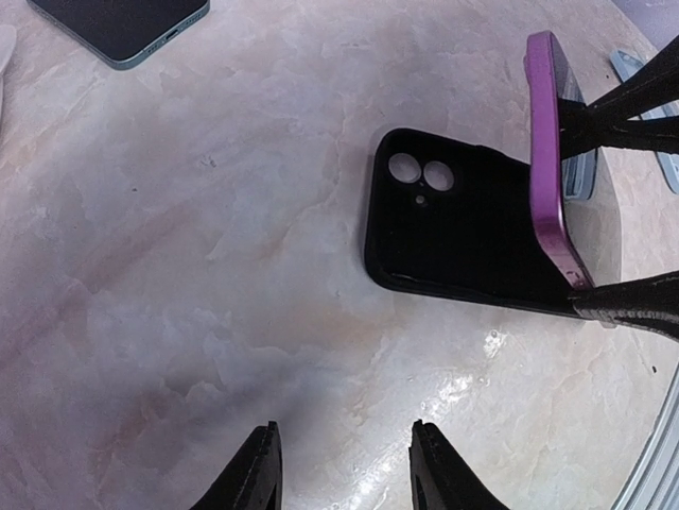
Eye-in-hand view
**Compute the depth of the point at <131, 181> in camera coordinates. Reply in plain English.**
Looks like 14.6 cm.

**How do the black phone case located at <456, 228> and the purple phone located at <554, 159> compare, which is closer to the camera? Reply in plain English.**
The purple phone sits closer.

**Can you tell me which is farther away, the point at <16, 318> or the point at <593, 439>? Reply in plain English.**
That's the point at <593, 439>.

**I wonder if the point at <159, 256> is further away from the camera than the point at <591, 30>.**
no

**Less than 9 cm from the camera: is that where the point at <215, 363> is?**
no

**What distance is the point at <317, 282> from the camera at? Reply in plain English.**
15.2 cm or so.

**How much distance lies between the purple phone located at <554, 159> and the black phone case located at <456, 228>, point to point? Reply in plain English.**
About 9.2 cm.

